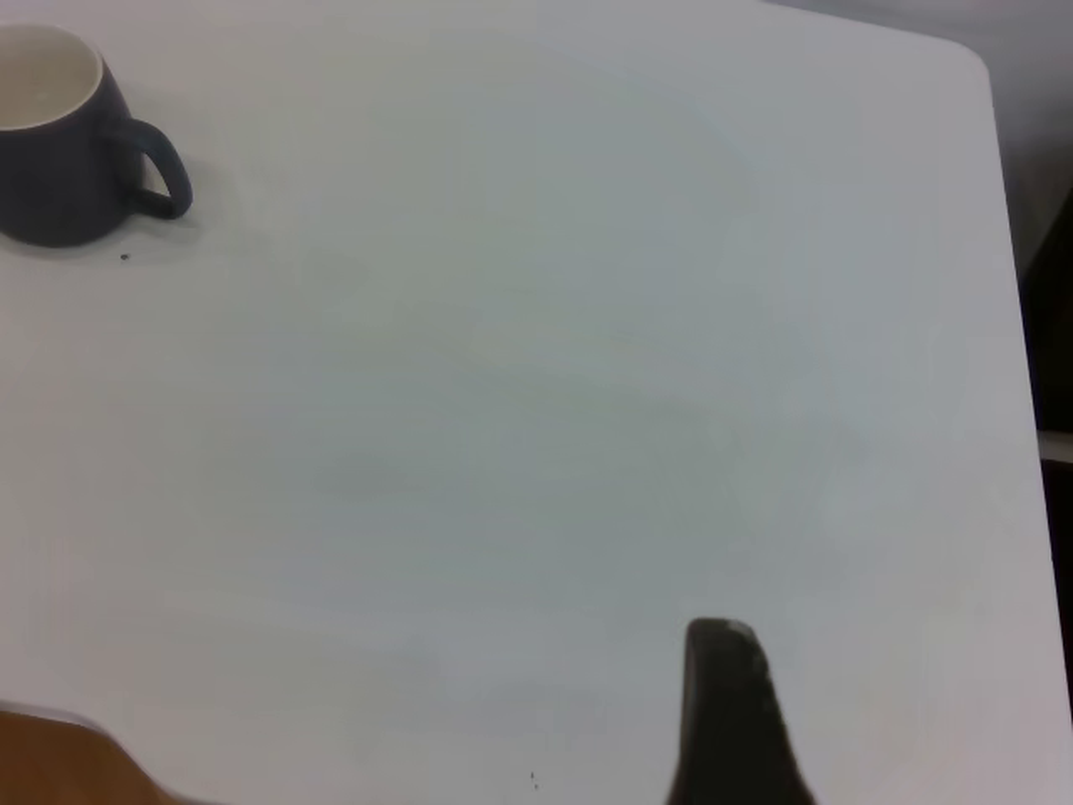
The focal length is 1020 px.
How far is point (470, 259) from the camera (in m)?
0.59
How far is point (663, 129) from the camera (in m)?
0.66
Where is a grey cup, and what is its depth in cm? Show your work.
Location: (66, 151)
Endpoints: (96, 51), (96, 240)
Apparent size = 240 - 51 = 189 px
Actual size ~ 10.0 cm
Distance = focal length * actual size / apparent size = 1020 * 10.0 / 189 = 54.0 cm
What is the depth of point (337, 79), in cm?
65.6
